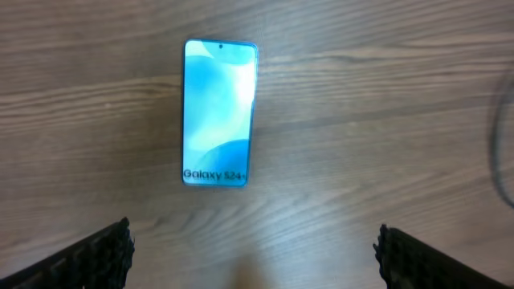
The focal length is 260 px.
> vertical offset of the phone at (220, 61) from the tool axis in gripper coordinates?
up: 3.2 cm
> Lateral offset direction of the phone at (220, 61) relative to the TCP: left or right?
left
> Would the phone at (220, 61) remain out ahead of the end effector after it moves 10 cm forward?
yes
